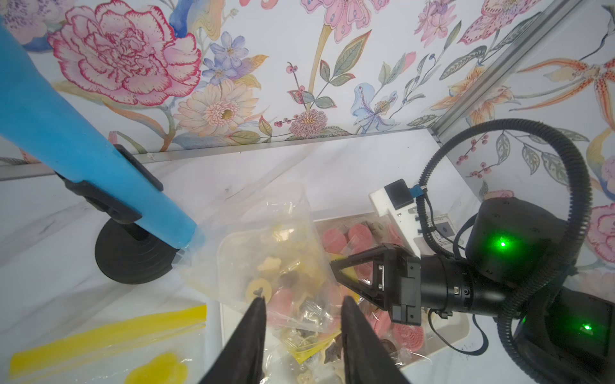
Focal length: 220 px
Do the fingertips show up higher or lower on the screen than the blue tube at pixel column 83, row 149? lower
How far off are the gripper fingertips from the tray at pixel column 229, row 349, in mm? 37
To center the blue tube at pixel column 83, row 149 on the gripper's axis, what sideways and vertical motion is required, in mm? left 142, then up 46
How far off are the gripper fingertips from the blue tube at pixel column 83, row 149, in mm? 166
